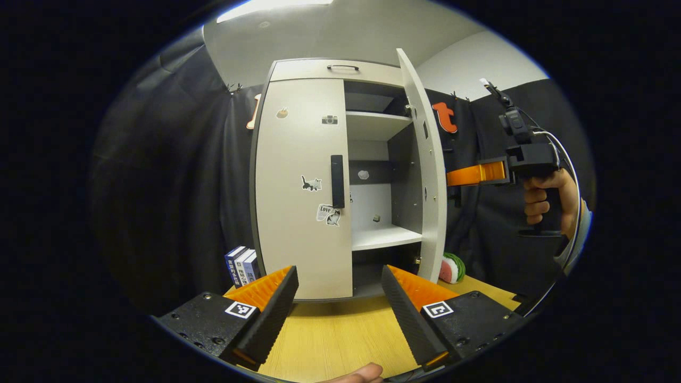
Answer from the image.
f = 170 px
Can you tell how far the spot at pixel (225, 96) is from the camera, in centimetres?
70.4
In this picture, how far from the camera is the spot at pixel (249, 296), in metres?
0.082
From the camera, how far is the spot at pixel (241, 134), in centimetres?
81.1
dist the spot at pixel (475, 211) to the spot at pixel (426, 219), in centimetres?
75.1
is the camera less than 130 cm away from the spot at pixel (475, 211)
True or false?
True.
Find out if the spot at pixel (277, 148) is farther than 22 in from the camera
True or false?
False.
